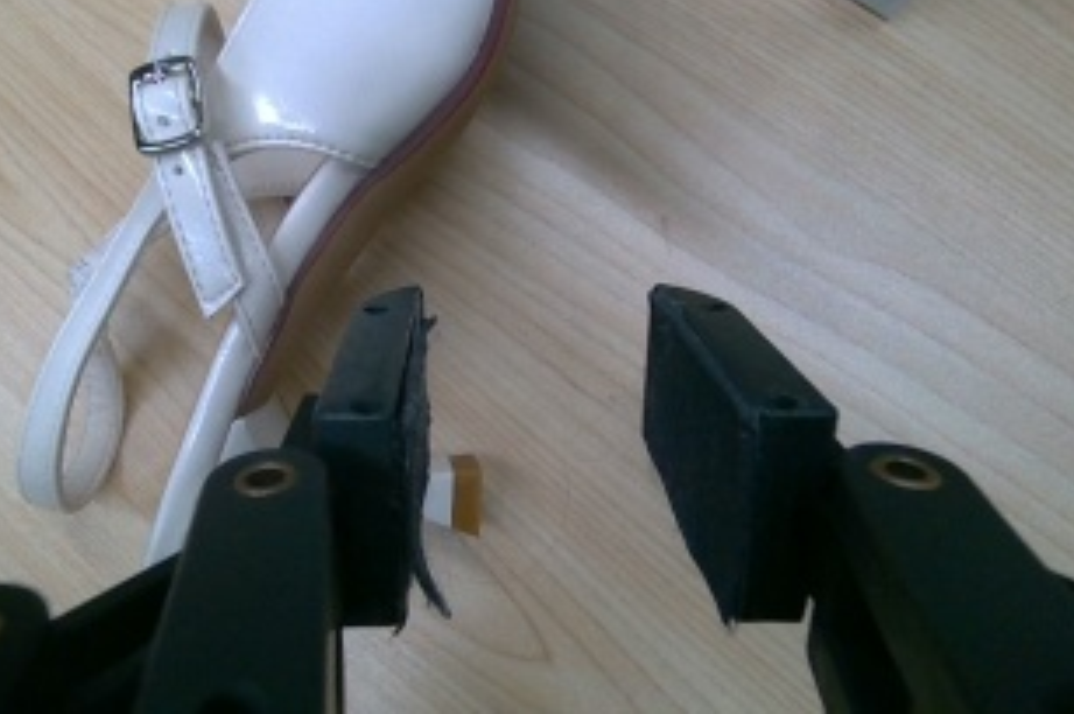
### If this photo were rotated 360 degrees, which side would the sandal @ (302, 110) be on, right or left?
left

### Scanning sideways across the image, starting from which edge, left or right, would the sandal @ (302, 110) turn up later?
right

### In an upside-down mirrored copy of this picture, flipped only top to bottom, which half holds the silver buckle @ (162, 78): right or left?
left

